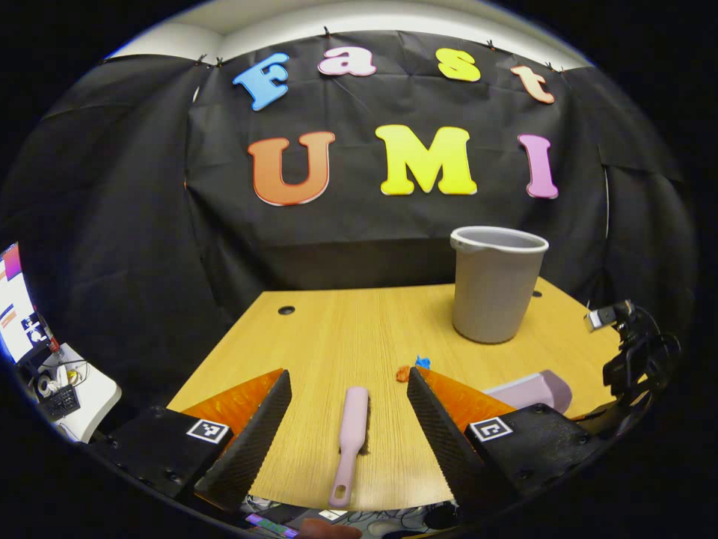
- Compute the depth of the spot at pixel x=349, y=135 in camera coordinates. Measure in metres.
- 0.589 metres or so.
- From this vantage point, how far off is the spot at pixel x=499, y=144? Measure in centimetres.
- I'd estimate 56.5 centimetres.
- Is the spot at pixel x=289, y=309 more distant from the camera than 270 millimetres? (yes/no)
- Yes
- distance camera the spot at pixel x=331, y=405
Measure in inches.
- I'd estimate 12.6 inches.
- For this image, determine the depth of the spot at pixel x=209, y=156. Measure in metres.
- It's 0.595 metres away.
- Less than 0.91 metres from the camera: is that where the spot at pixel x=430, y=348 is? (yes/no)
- Yes
